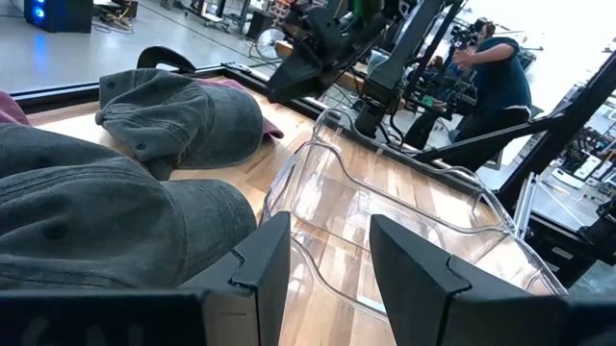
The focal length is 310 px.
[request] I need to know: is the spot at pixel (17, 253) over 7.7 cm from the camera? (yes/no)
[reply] Yes.
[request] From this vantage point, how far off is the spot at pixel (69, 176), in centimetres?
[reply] 21.1 cm.
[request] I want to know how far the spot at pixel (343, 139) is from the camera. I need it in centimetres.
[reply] 72.1 cm.
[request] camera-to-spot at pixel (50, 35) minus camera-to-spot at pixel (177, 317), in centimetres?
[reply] 292.3 cm.
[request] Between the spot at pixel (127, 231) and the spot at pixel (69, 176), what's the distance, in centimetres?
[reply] 5.4 cm.
